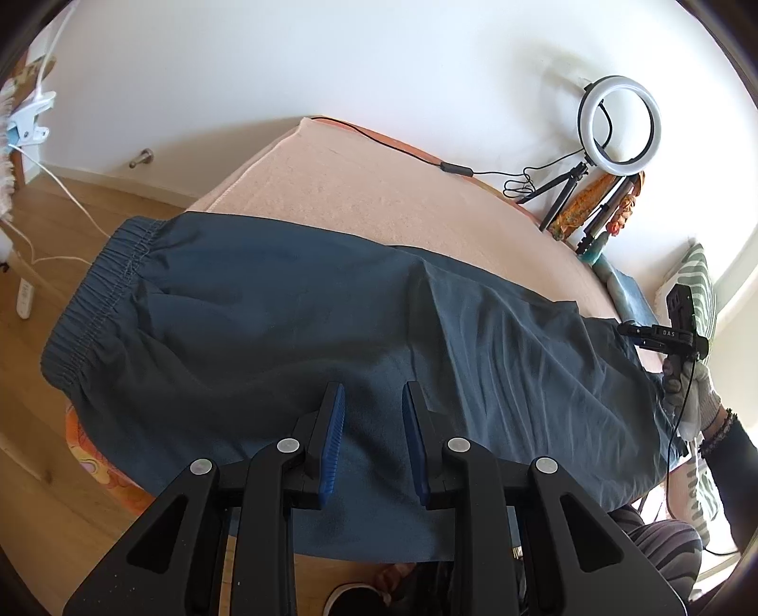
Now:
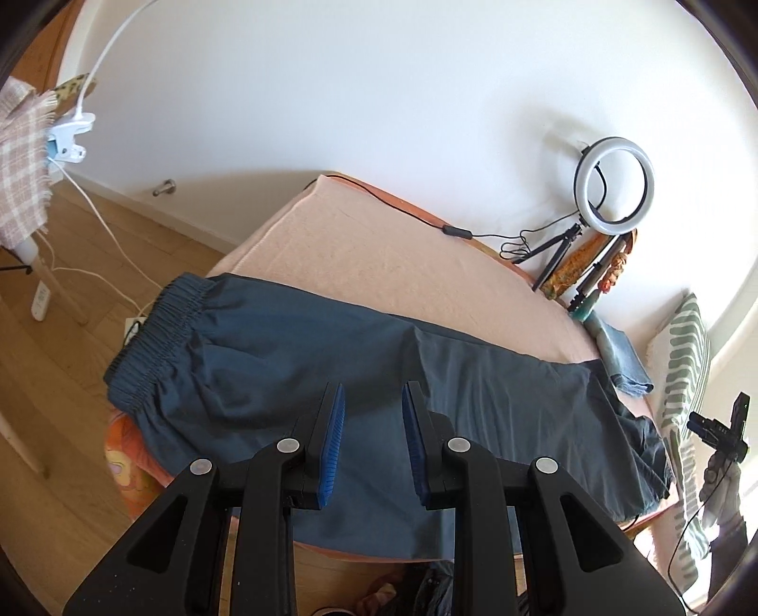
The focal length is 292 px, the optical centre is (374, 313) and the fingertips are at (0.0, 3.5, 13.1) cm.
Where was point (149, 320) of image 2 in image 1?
[90, 272]
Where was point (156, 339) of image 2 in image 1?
[95, 293]
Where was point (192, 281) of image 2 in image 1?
[141, 222]
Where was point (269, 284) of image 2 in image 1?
[241, 218]
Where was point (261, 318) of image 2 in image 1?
[228, 257]
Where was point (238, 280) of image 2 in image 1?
[199, 215]
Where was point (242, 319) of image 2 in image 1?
[200, 259]
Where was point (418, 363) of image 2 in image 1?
[430, 302]
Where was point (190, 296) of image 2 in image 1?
[137, 238]
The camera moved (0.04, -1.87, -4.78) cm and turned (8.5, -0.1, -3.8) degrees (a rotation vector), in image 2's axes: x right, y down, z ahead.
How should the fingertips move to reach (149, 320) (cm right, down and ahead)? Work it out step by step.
Same point in image 1: (90, 272)
Lens distortion: too large to triangulate
Depth: about 13.9 cm
Right of the camera: about -13.7 cm
Down from the camera: about 0.4 cm
Offset = (right, down, depth) - fingertips = (-13.7, 0.4, 13.9) - (0.0, 3.5, 13.1) = (-13.7, -3.1, 0.8) cm
Is that point where the fingertips would close? no
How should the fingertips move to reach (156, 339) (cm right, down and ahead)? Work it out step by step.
Same point in image 1: (95, 293)
Lens distortion: too large to triangulate
Depth: about 13.8 cm
Right of the camera: about -13.0 cm
Down from the camera: about 1.5 cm
Offset = (right, down, depth) - fingertips = (-13.0, 1.5, 13.8) - (0.0, 3.5, 13.1) = (-13.0, -2.0, 0.7) cm
Is that point where the fingertips would close? no
